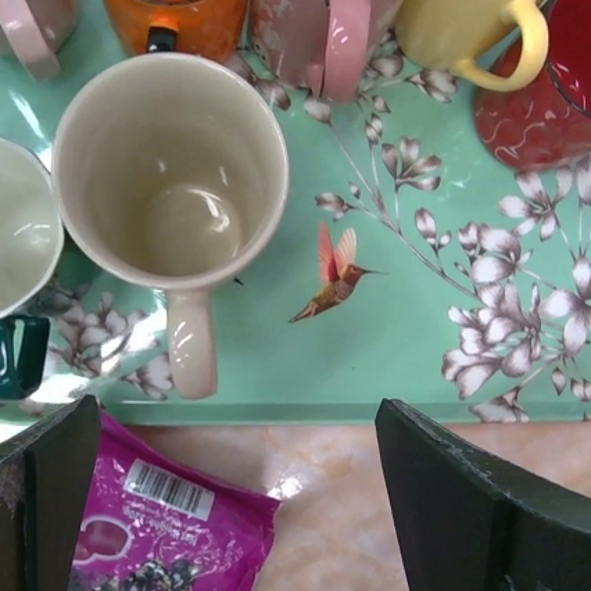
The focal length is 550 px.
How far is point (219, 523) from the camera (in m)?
0.28
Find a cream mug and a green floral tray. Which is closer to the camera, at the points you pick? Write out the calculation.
Cream mug: pixel (441, 33), depth ≈ 31.5 cm
Green floral tray: pixel (500, 308), depth ≈ 36.2 cm
Depths: 31.5 < 36.2
Answer: cream mug
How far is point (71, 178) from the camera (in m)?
0.21
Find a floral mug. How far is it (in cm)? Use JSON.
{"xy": [333, 54], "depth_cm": 24.9}
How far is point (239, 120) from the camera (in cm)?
22.6
